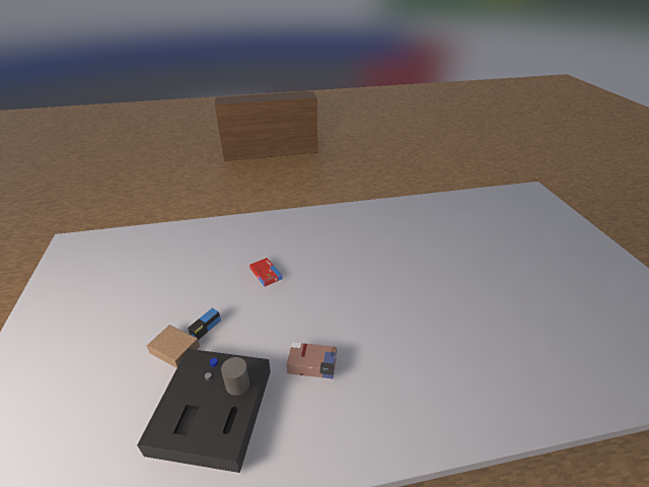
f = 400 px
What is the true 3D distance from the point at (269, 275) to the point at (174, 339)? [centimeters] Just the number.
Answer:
28.1
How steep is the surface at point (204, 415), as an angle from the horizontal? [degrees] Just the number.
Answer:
0
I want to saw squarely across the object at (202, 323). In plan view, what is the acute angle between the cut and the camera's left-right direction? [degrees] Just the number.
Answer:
35
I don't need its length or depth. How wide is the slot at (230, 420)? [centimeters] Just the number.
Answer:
1.3
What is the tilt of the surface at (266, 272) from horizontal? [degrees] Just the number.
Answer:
0
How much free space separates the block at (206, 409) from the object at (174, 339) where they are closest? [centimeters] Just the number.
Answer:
1.0
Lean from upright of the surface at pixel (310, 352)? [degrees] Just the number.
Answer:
90
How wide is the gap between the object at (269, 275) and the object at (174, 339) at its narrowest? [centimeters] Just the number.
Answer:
22.2
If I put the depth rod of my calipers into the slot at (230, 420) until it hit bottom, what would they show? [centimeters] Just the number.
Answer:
1.7
